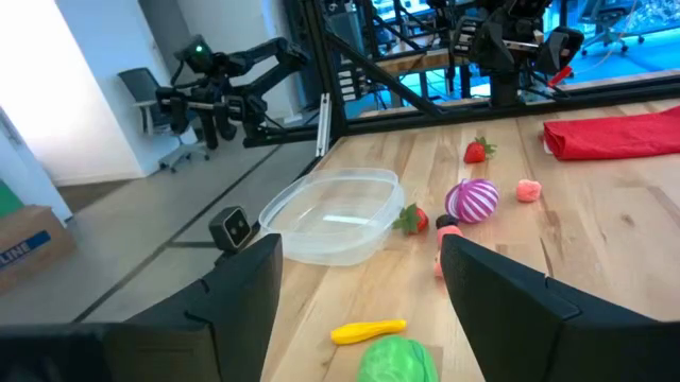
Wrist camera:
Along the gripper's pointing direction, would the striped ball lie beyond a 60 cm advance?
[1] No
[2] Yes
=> 1
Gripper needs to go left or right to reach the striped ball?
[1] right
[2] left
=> 1
